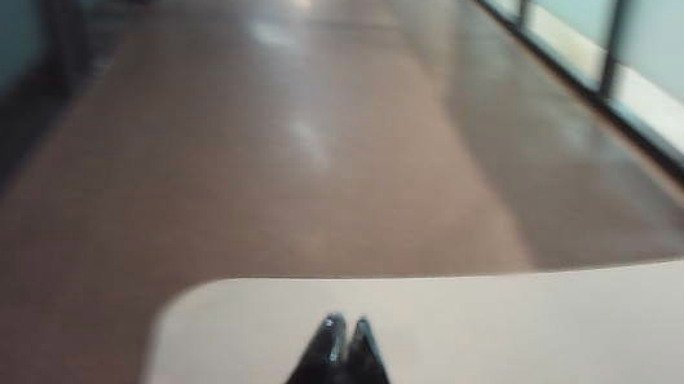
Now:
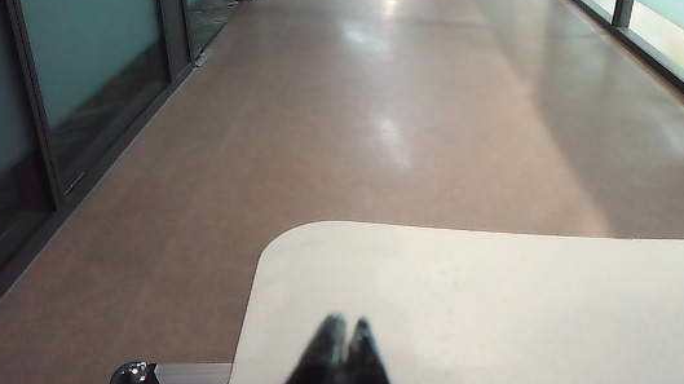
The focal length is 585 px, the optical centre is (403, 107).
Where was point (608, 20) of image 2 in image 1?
[510, 21]
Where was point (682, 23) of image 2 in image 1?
[577, 25]
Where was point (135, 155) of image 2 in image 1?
[28, 180]
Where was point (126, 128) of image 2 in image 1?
[16, 151]
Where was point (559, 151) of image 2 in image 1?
[468, 154]
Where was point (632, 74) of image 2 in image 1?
[535, 73]
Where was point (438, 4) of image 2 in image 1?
[349, 5]
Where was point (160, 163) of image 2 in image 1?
[58, 188]
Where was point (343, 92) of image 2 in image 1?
[254, 101]
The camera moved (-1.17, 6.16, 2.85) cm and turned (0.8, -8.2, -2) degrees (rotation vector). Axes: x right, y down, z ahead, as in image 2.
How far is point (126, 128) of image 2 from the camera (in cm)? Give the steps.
Match in image 1: (16, 151)
Lens distortion: small
With the camera's turn undone = (16, 151) rotated by (-0.8, 8.2, 2) degrees = (125, 144)
Parallax in y = 144 - 128 = 16 px
Pixels from centre = 144 - 107 = 37 px
Depth = (focal length * move down - pixels from centre * move ahead) / parallax = (585 * 6.16 - 37 * 2.85) / 16 = (3603.6 - 105.45) / 16 = 3498.15 / 16 = 218.6 cm
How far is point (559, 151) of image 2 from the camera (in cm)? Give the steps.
Match in image 1: (468, 154)
Lens distortion: small
With the camera's turn undone = (468, 154) rotated by (-0.8, 8.2, 2) degrees = (553, 167)
Parallax in y = 167 - 151 = 16 px
Pixels from centre = 167 - 107 = 60 px
Depth = (focal length * move down - pixels from centre * move ahead) / parallax = (585 * 6.16 - 60 * 2.85) / 16 = (3603.6 - 171) / 16 = 3432.6 / 16 = 214.5 cm
